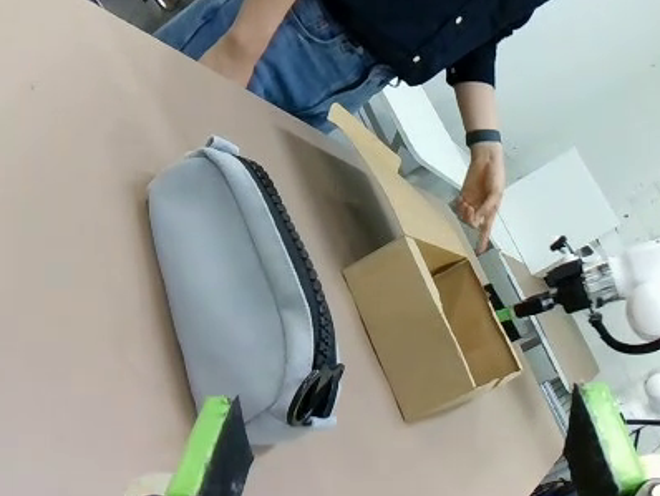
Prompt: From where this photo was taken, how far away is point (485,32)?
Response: 865 mm

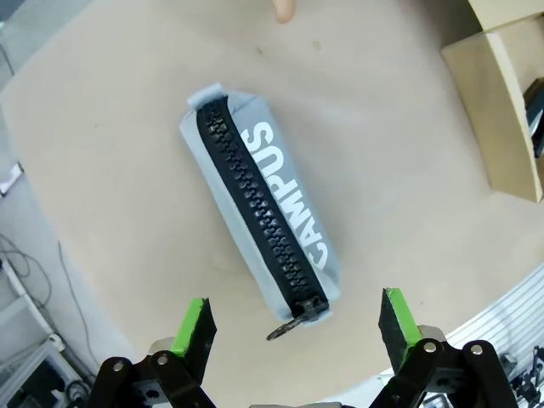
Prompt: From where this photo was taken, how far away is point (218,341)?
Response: 356 mm

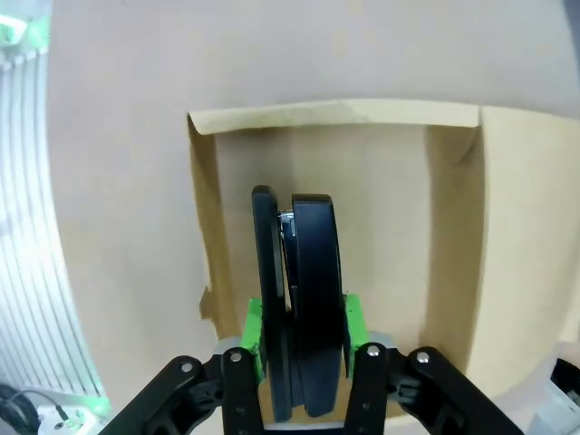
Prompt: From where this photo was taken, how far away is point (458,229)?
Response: 229 mm

